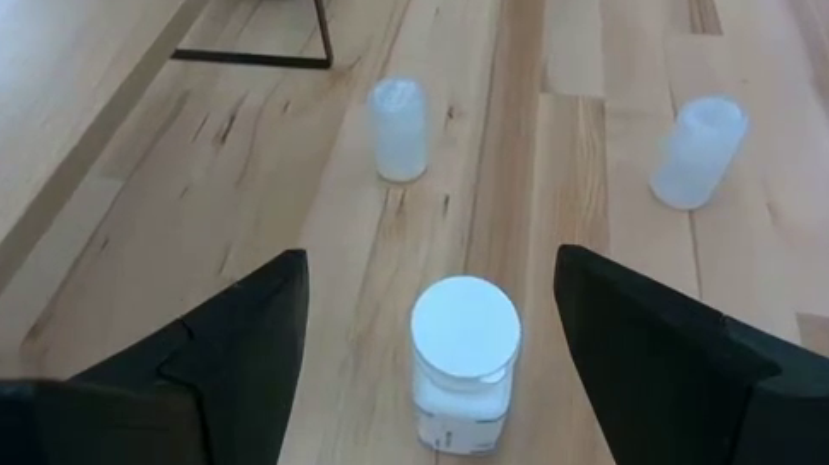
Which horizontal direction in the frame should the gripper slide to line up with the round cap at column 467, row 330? right
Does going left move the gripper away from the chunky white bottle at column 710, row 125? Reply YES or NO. YES
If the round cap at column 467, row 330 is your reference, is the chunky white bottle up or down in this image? up
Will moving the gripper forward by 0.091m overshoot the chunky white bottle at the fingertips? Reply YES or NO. NO
